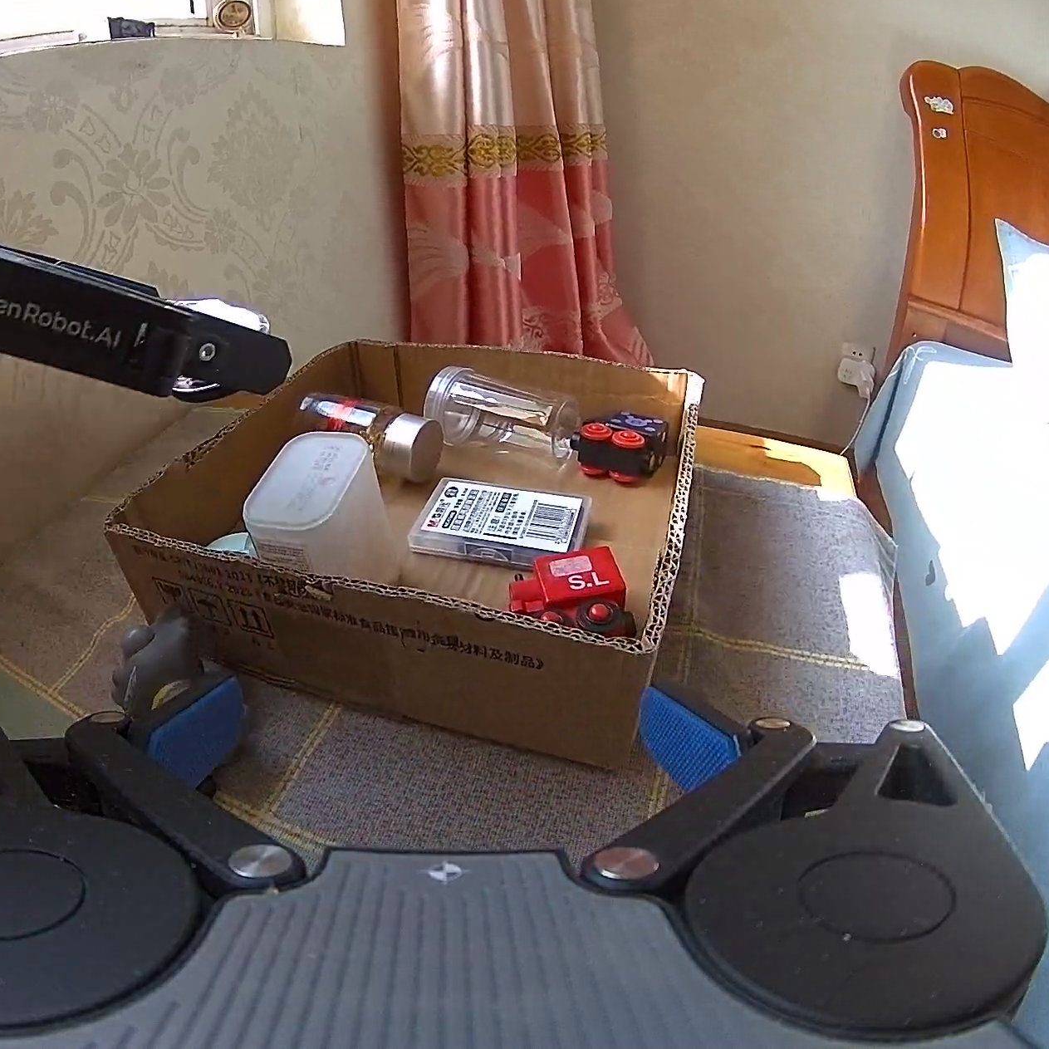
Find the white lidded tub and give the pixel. x=316, y=510
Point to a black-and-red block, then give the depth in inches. x=620, y=448, 14.3 inches
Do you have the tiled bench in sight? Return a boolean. false
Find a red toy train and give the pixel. x=574, y=593
